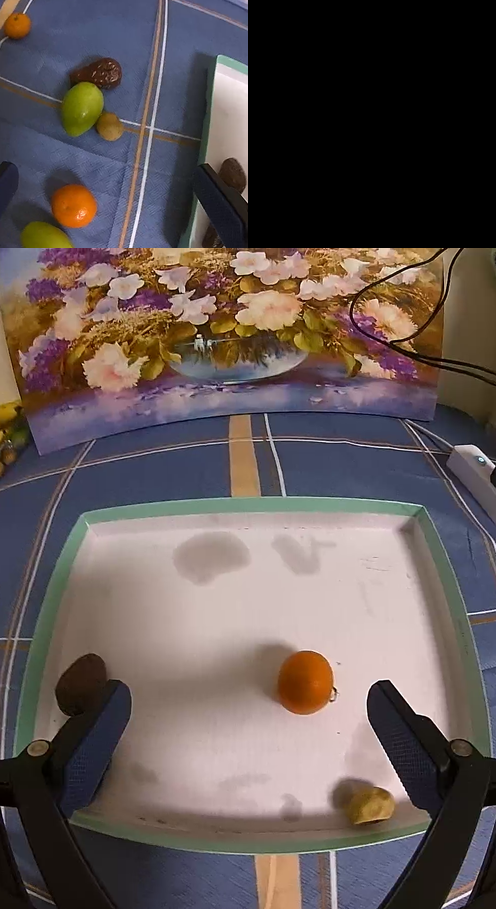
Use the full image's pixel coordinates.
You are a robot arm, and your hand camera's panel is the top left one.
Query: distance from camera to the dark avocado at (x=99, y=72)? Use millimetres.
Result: 205 millimetres
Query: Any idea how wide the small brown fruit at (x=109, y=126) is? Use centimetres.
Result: 2.7 centimetres
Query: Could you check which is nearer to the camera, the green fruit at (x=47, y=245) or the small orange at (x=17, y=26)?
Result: The green fruit
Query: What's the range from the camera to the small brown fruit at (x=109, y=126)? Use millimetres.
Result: 188 millimetres
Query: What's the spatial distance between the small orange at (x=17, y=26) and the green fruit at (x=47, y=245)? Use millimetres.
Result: 233 millimetres
